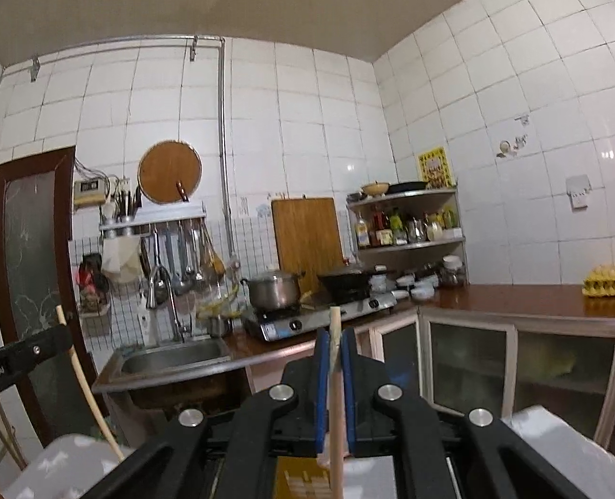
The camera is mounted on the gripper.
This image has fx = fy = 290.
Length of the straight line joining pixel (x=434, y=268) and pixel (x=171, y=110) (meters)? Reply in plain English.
They're about 2.01 m apart.
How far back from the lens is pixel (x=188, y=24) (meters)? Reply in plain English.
1.44 m.
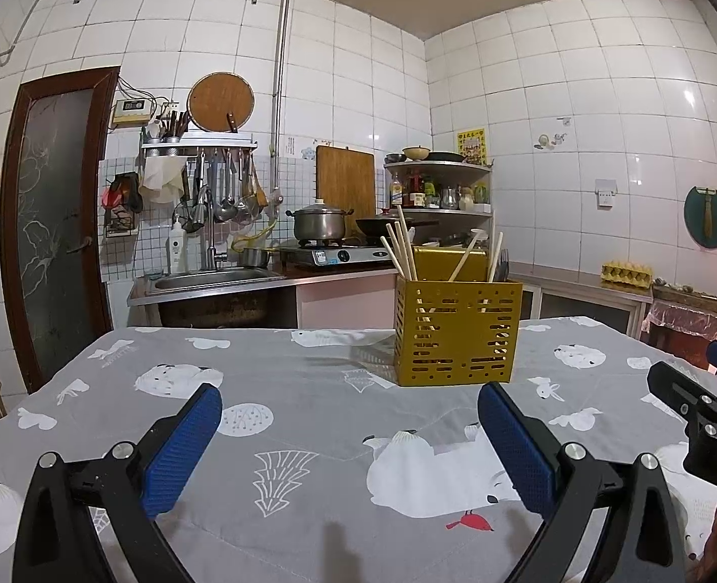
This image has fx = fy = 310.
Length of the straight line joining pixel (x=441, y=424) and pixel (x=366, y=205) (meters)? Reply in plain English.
They're about 1.85 m apart.
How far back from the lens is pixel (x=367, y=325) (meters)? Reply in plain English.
1.48 m.
